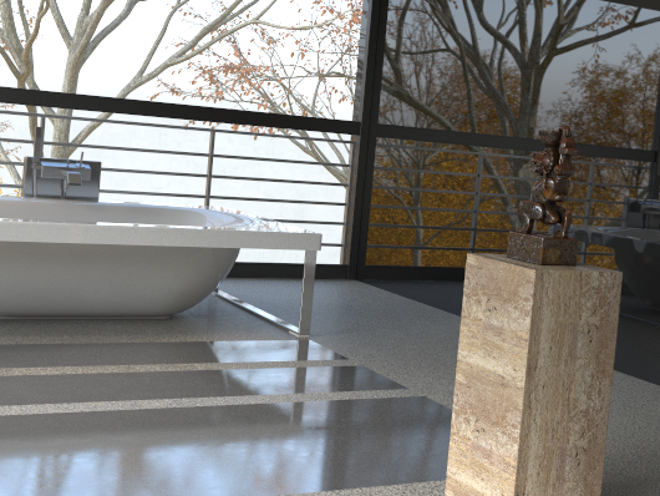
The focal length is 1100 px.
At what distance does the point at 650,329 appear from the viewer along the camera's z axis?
4925 mm

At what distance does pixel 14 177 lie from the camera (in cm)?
2021

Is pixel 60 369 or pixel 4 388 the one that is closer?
pixel 4 388

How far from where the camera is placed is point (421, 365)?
493cm

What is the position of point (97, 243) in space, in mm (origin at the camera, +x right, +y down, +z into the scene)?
(-999, -23, 4915)

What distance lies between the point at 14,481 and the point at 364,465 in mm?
997

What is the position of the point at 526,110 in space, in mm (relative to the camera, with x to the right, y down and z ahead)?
(1054, -740, 5848)

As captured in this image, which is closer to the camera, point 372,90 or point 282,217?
point 372,90

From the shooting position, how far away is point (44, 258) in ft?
16.6

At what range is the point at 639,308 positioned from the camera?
16.4 feet

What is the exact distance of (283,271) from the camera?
7.40 metres

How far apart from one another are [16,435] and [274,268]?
396 centimetres

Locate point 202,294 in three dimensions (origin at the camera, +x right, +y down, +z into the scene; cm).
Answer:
(-62, 23, 557)

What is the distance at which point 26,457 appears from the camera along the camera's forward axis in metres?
3.27

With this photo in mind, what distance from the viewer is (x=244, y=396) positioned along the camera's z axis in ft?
13.6

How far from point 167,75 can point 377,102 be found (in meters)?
2.03

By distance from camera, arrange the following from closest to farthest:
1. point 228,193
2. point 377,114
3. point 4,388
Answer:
point 4,388 < point 377,114 < point 228,193

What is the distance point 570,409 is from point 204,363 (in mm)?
2125

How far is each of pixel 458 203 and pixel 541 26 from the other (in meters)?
1.21

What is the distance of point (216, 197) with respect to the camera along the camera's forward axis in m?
10.5

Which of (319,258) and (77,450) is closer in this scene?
(77,450)

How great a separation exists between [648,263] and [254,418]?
2086mm

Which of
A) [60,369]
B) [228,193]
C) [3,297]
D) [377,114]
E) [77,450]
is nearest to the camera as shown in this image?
[77,450]
